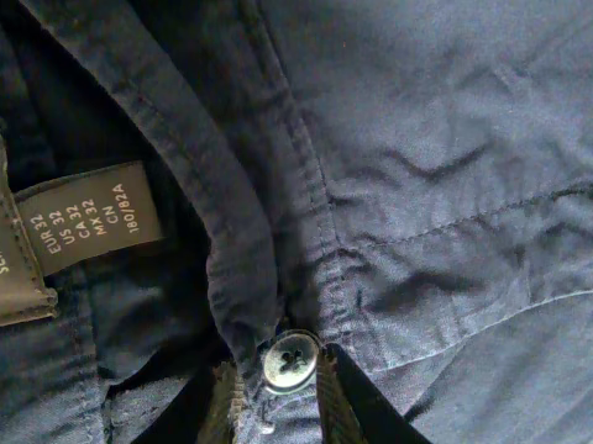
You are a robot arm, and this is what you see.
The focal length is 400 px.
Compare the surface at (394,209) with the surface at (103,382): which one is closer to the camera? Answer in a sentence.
From the camera's viewpoint, the closer of the surface at (394,209) and the surface at (103,382) is the surface at (103,382).
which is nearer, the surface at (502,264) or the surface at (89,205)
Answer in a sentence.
In the comparison between the surface at (502,264) and the surface at (89,205), the closer to the camera is the surface at (89,205).
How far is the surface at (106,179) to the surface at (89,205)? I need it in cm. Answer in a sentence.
The 3D distance between the surface at (106,179) and the surface at (89,205) comes to 0.6 cm.
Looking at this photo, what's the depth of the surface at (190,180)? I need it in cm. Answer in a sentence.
Judging by eye, the surface at (190,180) is 8.3 cm from the camera.
